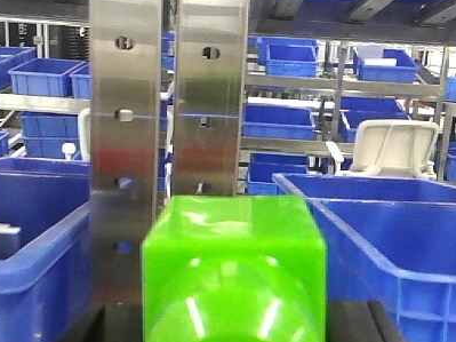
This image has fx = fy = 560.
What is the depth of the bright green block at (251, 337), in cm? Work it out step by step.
Physical size: about 2.8 cm
Opposite edges: (145, 337), (324, 337)
Apparent size = 324 - 145 = 179 px
Distance = focal length * physical size / apparent size = 560 * 2.8 / 179 = 8.8 cm
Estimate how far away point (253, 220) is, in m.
0.10
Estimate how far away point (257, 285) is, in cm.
8.9
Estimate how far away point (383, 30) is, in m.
1.11
